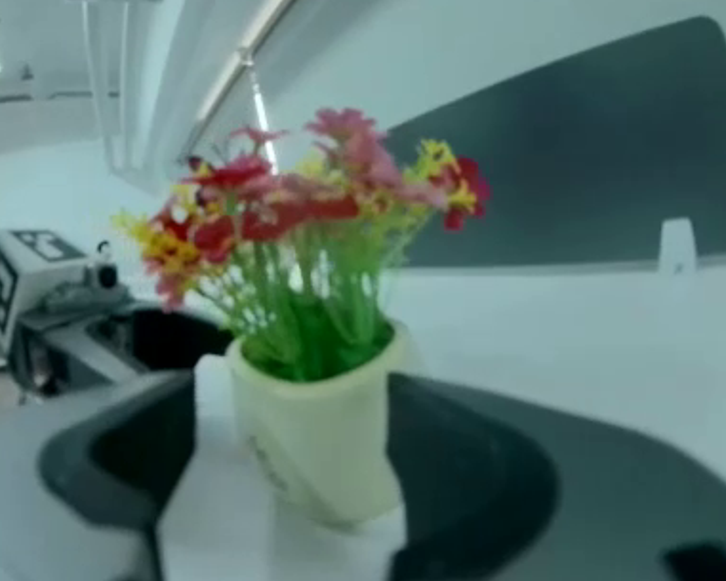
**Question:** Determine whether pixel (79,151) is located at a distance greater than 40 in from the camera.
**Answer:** Yes

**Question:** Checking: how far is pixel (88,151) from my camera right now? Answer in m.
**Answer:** About 1.916 m

